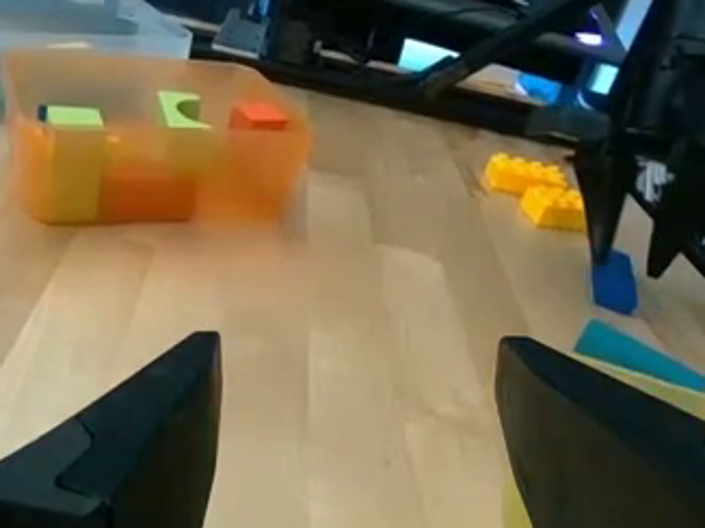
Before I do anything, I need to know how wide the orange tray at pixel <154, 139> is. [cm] 18.4
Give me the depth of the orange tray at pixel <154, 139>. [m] 0.415
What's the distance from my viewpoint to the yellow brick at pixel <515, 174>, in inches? 24.1
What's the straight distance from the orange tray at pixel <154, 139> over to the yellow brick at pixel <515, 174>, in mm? 343
